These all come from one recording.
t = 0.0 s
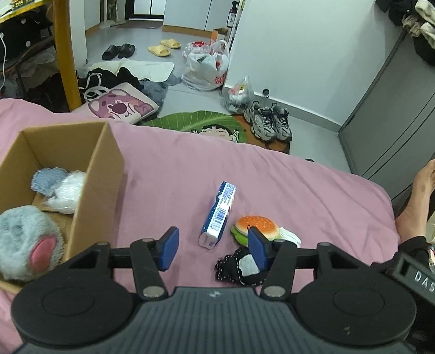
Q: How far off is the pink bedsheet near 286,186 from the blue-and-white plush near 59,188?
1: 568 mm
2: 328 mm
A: 2
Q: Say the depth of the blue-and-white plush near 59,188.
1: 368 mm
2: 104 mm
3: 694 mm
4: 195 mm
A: 4
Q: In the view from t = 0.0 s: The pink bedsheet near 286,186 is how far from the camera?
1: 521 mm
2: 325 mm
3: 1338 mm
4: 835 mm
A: 2
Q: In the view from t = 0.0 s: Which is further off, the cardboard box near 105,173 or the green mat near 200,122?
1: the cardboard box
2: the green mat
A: 2
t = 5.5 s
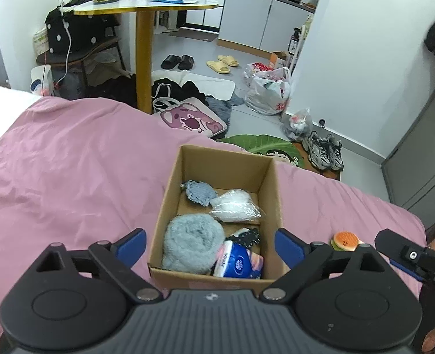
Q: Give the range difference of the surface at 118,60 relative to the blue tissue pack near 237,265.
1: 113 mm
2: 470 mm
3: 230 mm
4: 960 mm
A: 4
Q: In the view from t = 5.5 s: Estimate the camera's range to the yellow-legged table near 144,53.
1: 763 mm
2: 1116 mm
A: 1
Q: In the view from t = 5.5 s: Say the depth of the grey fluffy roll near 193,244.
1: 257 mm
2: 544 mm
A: 1
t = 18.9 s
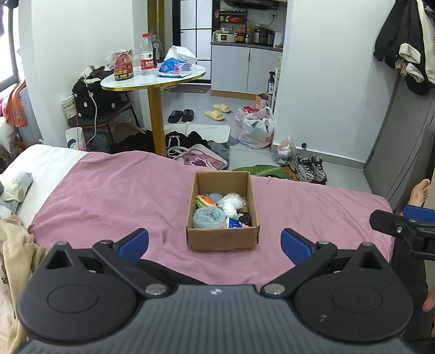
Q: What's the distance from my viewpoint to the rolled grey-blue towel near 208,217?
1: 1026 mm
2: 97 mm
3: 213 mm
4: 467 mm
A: 4
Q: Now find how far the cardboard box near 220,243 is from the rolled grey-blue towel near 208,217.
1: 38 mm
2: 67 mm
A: 2
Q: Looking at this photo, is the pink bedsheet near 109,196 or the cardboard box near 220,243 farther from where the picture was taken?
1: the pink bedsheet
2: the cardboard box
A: 1
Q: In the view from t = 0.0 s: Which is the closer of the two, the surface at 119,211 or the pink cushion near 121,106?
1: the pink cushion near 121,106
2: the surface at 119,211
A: 2
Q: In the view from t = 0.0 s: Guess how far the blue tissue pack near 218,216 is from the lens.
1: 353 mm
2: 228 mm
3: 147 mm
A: 2
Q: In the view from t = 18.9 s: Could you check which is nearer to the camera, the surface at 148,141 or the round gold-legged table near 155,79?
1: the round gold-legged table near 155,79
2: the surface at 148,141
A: 1
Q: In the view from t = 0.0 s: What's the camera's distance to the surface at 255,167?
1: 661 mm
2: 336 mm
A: 2
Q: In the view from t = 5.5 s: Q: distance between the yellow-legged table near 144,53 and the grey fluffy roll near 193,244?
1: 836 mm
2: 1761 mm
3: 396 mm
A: 1
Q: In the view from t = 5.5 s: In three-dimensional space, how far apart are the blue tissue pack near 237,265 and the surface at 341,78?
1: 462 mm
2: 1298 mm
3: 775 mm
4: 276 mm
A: 2
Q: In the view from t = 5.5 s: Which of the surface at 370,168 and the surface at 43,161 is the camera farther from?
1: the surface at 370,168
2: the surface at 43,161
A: 1
